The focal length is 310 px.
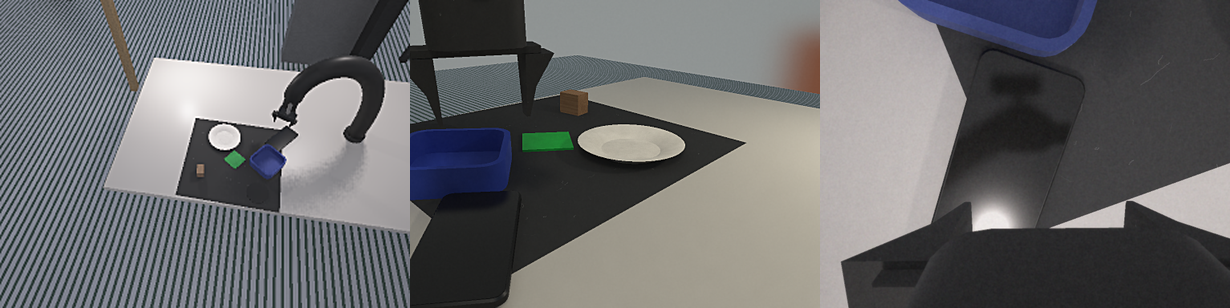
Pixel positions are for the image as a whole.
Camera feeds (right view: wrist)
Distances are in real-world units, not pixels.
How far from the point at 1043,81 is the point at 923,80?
82 mm

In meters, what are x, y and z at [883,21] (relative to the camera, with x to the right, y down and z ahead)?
(-0.092, -0.086, 0.200)

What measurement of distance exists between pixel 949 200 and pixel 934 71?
0.090 metres

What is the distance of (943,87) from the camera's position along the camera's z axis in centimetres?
21.0

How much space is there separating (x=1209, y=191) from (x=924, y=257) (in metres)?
0.228

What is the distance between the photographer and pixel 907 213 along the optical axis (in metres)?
0.228

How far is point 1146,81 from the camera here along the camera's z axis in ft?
0.697

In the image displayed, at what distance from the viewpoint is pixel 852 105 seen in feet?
0.691

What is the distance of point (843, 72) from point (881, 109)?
0.111 ft

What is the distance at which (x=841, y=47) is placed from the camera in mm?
203

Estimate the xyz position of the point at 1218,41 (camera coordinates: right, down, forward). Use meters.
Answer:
(0.131, -0.076, 0.208)

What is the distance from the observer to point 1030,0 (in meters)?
0.197

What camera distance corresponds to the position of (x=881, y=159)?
0.219 metres

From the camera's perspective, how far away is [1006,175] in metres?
0.215
